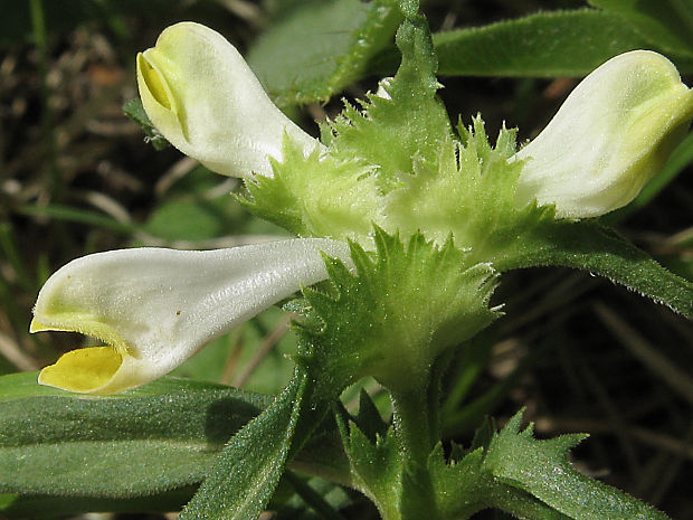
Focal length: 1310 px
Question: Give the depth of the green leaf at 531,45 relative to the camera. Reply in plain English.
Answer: Roughly 7.1 centimeters.

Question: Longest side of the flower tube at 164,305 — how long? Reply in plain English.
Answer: Estimated 1.2 centimeters.

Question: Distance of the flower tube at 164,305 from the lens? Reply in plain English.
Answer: 4.7 centimeters.

